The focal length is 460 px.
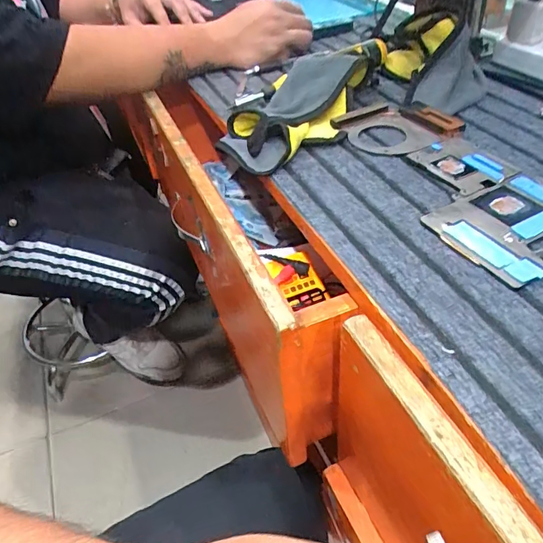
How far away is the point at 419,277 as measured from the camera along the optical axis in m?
0.328

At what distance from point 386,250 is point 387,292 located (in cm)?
4.6

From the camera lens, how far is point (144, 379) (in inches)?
46.14

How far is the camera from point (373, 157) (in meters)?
0.459

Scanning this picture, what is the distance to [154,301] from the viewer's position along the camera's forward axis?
2.529 feet

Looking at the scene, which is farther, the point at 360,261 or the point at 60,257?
the point at 60,257

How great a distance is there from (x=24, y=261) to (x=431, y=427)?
2.312ft

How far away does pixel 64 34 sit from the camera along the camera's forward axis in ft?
1.661

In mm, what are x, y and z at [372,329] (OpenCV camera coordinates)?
(66, 38, 300)

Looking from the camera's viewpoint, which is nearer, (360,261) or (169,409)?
(360,261)

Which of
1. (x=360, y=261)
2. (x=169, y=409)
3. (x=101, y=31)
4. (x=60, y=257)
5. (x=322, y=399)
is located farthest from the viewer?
(x=169, y=409)

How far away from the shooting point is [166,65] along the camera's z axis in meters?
0.648

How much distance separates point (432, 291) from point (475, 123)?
0.280 metres

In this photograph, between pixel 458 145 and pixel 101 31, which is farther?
pixel 101 31

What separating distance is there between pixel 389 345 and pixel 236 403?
0.918 metres

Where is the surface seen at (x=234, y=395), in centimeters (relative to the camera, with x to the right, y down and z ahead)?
(-9.3, 31.0, 115.1)

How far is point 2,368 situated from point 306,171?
1183mm

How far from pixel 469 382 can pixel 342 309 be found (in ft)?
0.351

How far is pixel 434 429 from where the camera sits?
0.247m

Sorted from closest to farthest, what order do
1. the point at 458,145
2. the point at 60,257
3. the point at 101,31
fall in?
the point at 458,145
the point at 101,31
the point at 60,257

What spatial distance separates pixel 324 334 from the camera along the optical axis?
1.142 feet

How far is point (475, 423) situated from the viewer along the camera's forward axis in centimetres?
24.5

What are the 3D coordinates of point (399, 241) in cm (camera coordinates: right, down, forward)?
(10.0, -2.4, 35.8)
